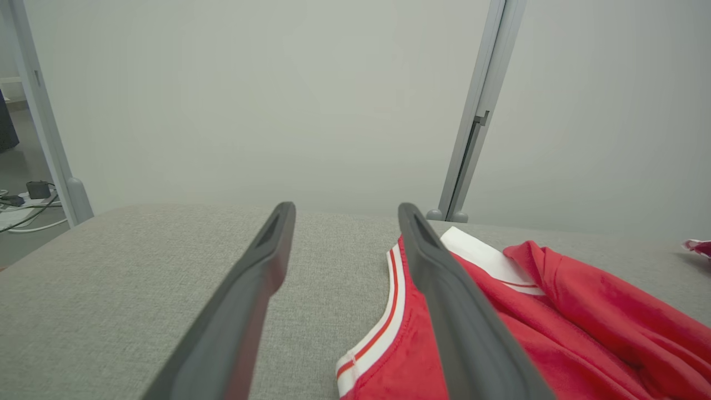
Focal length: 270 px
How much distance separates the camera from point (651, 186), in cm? 67.5 centimeters
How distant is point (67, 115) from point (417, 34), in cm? 82.7 centimeters
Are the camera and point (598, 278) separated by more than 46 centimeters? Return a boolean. false
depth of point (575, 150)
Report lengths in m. 0.639 meters
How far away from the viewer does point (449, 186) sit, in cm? 69.6 centimeters
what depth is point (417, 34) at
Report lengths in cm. 54.2 centimeters
